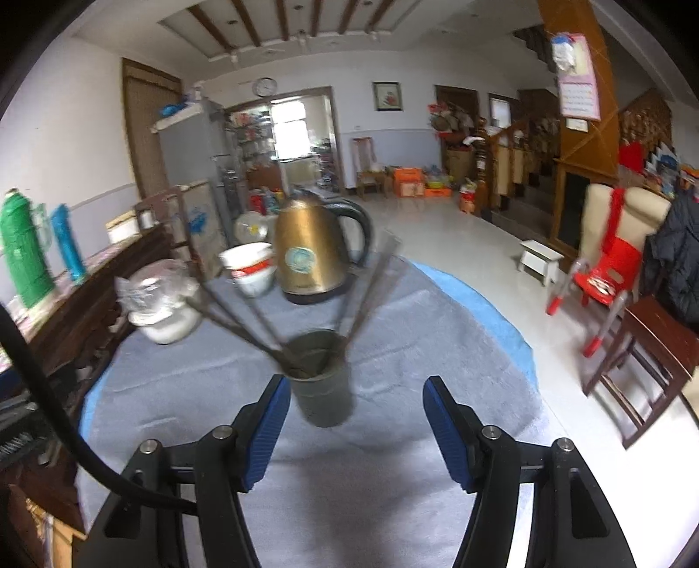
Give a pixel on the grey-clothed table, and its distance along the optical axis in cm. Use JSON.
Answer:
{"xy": [393, 503], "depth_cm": 22.4}

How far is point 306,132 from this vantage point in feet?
12.858

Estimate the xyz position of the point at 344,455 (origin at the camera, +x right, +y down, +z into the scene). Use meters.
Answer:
(-0.011, 0.172, 0.280)

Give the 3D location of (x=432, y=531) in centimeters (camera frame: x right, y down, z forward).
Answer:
(7.8, 22.2, 18.9)

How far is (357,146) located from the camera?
3.912 m

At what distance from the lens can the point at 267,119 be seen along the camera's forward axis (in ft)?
11.637

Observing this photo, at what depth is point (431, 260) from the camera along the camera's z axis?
202.2cm

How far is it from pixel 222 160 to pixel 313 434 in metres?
3.281

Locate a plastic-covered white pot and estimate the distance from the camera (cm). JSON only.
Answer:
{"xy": [160, 306], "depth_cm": 43.7}

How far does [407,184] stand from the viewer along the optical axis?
12.651ft

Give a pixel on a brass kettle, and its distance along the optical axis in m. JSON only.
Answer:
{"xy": [315, 251], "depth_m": 0.498}

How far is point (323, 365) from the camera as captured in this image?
334 millimetres

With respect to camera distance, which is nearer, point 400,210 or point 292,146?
point 400,210

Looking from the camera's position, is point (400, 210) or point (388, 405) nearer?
point (388, 405)

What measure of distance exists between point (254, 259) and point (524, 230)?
253.8 cm

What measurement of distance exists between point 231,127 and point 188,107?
1.600m

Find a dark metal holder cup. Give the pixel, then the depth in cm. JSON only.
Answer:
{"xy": [324, 379], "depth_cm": 26.1}

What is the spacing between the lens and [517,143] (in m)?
2.314

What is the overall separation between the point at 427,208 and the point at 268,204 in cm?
240.5

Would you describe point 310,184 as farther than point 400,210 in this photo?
Yes

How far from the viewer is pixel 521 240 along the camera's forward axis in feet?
7.184
